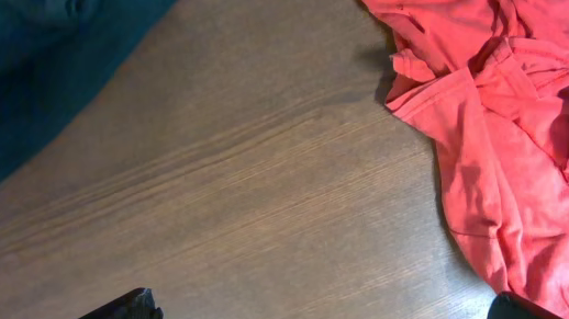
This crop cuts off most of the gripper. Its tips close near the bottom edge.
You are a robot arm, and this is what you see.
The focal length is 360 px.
Determine whether the cloth located at column 59, row 30 is within 20 centimetres of the end-effector fingertips. Return a boolean.
false
What's the distance to the red garment located at column 543, row 112 from the camera position?
around 32.3 centimetres
How far must the arm move sideways so the gripper is aligned with the red garment located at column 543, row 112?
right 20.0 centimetres
